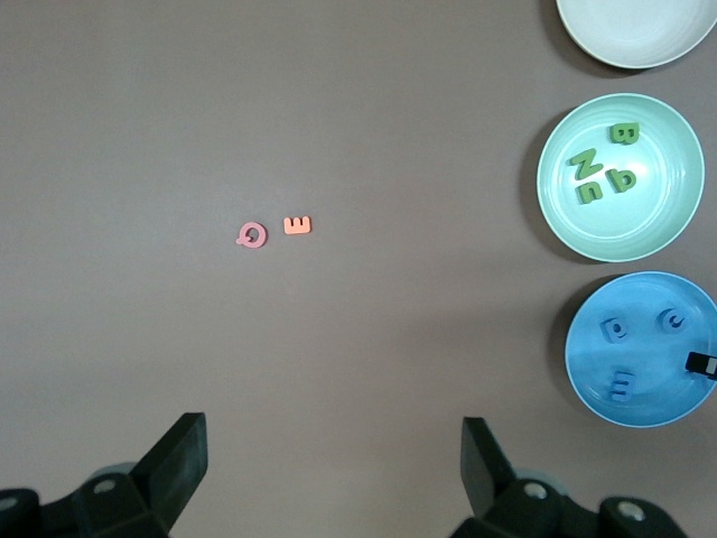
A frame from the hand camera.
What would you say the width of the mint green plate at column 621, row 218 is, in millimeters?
approx. 198 millimetres

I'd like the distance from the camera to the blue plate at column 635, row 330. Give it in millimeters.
approx. 549 millimetres

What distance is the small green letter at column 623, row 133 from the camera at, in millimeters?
approx. 524 millimetres

